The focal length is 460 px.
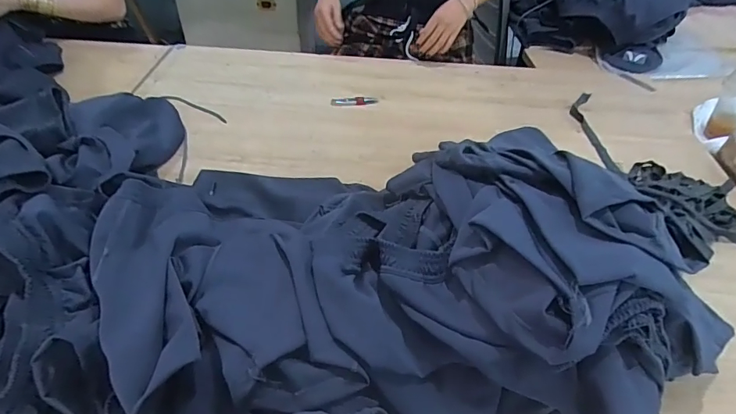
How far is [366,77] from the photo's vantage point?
42.14 inches

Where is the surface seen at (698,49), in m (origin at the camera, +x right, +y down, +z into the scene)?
(0.896, -0.426, 1.242)

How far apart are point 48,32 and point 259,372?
1090 millimetres

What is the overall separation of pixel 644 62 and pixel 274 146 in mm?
987

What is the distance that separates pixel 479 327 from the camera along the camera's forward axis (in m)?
0.460

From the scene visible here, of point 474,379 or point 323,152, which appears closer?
point 474,379

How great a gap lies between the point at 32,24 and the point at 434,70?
953 mm

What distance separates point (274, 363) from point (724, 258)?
2.194ft

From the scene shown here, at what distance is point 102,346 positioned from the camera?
0.474m

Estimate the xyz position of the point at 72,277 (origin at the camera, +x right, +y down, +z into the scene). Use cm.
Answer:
(-34.8, 8.3, 53.9)

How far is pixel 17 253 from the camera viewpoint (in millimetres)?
518

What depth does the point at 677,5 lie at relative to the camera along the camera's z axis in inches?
44.93

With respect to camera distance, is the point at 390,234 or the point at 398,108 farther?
the point at 398,108

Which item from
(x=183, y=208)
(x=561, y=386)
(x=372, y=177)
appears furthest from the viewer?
(x=372, y=177)

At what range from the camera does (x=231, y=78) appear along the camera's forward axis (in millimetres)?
1035

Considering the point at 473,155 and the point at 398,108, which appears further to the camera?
the point at 398,108

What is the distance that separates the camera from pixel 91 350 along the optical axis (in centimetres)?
47.1

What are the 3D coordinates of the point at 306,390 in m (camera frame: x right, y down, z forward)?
(-0.060, 0.179, 0.449)

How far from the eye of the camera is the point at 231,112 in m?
0.936

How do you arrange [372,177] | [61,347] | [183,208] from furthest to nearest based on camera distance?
[372,177] > [183,208] > [61,347]

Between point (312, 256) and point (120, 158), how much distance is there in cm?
37.8

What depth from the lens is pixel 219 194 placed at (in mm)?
742

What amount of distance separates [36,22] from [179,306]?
3.261ft
